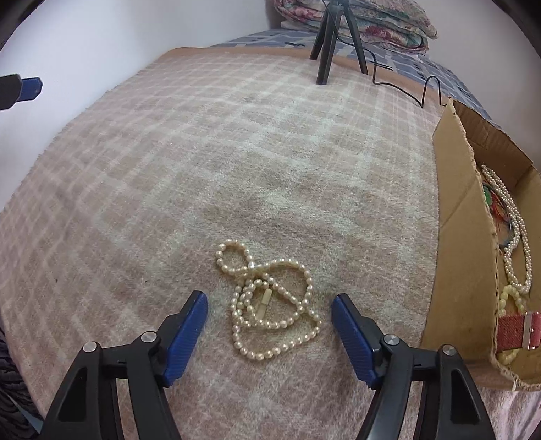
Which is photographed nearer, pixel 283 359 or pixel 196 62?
pixel 283 359

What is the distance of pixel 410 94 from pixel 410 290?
333mm

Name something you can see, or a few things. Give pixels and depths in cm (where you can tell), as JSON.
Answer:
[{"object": "pearl necklace", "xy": [271, 302]}, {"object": "cardboard box", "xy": [453, 238], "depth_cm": 10.2}, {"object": "red strap", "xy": [519, 330]}]

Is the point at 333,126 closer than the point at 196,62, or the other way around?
the point at 333,126

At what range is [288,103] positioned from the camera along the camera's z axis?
0.752 ft

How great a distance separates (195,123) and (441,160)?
0.254 metres

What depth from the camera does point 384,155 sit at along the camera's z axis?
0.177 m

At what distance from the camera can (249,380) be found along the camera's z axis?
90mm

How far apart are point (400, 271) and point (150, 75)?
22.30 inches

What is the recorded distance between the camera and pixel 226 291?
117 millimetres

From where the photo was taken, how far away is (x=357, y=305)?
0.358 ft

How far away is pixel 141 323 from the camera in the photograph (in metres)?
0.105

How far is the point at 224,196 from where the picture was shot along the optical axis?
15.3 centimetres

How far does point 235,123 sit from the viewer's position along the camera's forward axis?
0.206 metres

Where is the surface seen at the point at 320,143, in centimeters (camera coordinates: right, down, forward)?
(4.5, -6.9, 18.4)

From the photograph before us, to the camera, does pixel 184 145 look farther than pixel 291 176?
Yes

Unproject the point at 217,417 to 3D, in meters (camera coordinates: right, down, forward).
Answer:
(-0.028, 0.103, 0.077)

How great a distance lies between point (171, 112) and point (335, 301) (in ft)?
0.901
